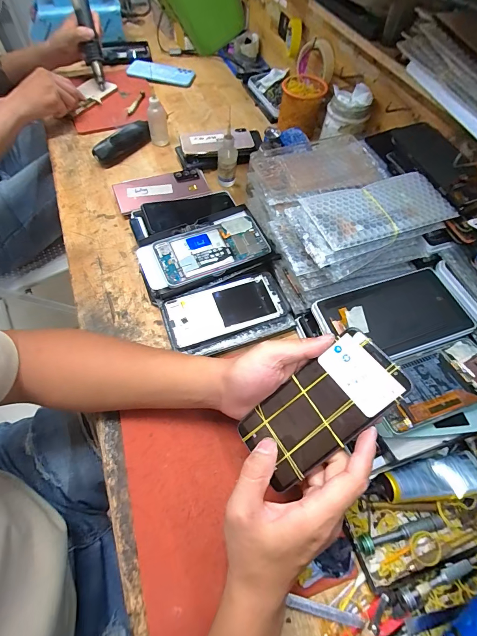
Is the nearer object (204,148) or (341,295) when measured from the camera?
(341,295)

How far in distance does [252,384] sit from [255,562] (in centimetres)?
13.2

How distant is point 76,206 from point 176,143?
24.6 cm

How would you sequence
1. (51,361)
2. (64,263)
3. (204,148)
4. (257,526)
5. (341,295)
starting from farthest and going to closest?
(64,263)
(204,148)
(341,295)
(51,361)
(257,526)

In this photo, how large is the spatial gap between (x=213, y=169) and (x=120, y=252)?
0.253 meters

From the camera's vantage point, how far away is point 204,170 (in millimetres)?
588

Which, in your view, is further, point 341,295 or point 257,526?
point 341,295

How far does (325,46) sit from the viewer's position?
2.038 feet

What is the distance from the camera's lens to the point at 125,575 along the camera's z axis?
0.298 meters

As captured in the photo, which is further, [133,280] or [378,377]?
[133,280]

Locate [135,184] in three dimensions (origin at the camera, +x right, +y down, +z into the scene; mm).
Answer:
(-185, -238, 539)

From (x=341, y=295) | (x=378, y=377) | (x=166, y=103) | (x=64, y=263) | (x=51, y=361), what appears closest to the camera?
(x=378, y=377)

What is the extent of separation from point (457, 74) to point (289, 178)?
20.0cm

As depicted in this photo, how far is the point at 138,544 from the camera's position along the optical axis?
31.0cm

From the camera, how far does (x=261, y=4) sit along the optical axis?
711mm

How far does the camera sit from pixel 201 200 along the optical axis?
536 millimetres

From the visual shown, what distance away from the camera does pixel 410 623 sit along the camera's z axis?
0.299m

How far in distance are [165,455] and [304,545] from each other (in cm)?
17.1

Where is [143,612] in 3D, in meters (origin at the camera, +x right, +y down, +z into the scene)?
(-0.087, 0.265, 0.288)

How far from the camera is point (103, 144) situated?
21.51 inches

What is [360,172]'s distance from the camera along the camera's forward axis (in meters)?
0.422

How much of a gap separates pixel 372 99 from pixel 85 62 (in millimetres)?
607

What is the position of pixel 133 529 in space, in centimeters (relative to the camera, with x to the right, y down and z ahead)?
(-10.6, 21.1, 31.5)
